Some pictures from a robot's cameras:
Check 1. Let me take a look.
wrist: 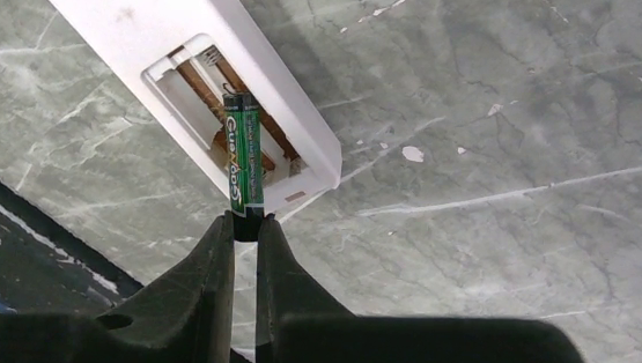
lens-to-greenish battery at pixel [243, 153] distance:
5 inches
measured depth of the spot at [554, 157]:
7 inches
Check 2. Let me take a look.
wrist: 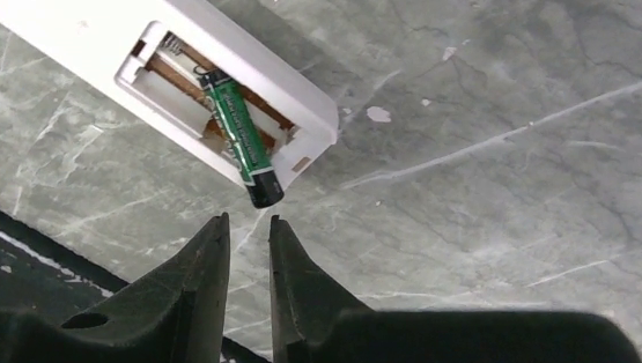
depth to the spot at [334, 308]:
3 inches
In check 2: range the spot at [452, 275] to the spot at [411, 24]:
4 inches
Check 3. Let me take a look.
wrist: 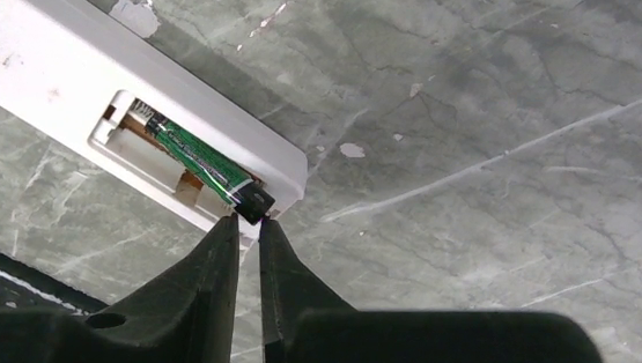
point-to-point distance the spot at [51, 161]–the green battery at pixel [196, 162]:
3 inches
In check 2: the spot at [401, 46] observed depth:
6 inches
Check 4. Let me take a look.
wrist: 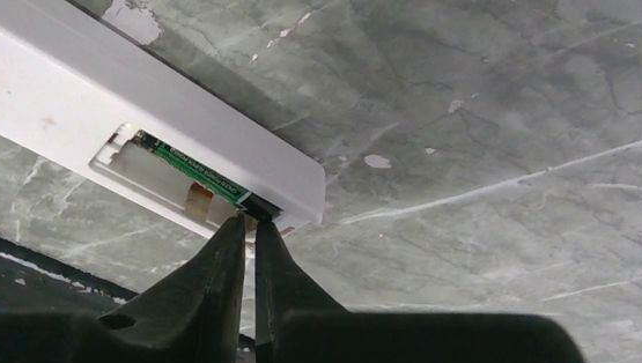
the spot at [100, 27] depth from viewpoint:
4 inches
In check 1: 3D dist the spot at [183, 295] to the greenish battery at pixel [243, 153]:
2 inches
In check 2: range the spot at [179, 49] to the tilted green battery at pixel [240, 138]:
1 inch
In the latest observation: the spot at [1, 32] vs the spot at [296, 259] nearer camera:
The spot at [1, 32]
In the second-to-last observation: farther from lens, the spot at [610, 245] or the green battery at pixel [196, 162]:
The spot at [610, 245]
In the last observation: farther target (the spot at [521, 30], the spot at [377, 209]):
The spot at [377, 209]
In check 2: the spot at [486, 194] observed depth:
7 inches
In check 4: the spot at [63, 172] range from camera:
6 inches
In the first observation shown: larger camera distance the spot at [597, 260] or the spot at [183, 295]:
The spot at [597, 260]
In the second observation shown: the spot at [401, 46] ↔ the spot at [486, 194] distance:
3 inches
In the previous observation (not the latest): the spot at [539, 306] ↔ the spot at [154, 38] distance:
7 inches
